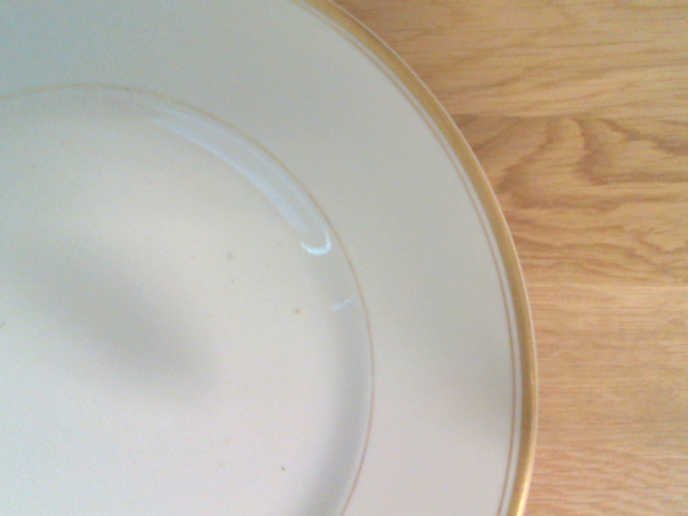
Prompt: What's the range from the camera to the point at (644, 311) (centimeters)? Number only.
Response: 20.0

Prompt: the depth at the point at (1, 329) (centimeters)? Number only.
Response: 19.6

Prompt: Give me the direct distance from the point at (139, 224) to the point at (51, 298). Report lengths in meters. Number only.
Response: 0.034

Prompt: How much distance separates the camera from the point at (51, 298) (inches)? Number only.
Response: 7.7

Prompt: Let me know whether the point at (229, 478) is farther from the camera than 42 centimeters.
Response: no

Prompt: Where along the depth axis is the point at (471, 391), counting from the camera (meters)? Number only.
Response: 0.181

